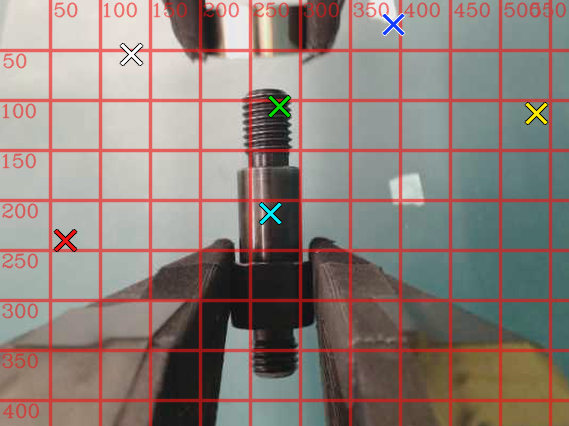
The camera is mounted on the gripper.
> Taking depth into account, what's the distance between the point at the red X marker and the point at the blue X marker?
about 0.16 meters
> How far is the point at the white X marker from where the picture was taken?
about 0.32 meters
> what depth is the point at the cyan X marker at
about 0.16 meters
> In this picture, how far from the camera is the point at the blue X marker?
about 0.30 meters
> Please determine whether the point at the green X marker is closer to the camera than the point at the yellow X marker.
yes
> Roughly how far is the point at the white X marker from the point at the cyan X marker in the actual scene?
about 0.18 meters
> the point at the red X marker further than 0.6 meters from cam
no
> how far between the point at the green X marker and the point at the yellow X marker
about 0.14 meters
